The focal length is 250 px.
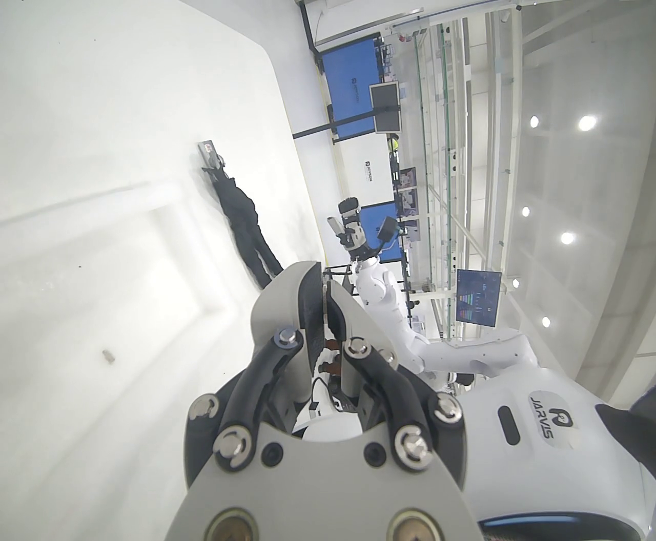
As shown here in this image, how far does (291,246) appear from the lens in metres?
0.600

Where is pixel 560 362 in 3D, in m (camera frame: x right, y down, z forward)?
(4.012, 1.404, 3.807)

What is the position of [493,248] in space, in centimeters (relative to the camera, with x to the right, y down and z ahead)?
(334.0, -57.1, 460.2)

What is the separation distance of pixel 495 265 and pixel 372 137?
11.032 ft

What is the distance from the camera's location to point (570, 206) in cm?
321.6

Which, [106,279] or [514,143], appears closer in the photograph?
[106,279]

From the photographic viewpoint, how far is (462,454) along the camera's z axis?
59mm

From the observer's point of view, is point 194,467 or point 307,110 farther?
point 307,110

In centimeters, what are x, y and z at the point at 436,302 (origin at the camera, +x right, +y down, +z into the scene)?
(251.9, 52.9, 523.7)

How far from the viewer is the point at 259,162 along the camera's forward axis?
0.485 metres

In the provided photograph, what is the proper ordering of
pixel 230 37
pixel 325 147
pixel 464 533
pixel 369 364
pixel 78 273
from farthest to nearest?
1. pixel 325 147
2. pixel 230 37
3. pixel 78 273
4. pixel 369 364
5. pixel 464 533

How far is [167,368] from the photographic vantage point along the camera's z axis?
0.246 m

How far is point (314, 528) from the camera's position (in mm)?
45

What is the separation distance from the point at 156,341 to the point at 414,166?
5453 millimetres

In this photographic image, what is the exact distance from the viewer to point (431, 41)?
3776 mm

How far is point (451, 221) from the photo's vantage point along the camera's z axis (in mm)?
5091

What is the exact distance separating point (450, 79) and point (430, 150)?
3.814 ft

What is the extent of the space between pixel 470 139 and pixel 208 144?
542.4 centimetres

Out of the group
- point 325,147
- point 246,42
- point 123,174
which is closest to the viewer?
point 123,174

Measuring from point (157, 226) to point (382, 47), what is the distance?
4434 mm

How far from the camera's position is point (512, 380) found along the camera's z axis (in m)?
0.459

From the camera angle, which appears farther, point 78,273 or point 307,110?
point 307,110

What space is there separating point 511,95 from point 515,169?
115.2 centimetres
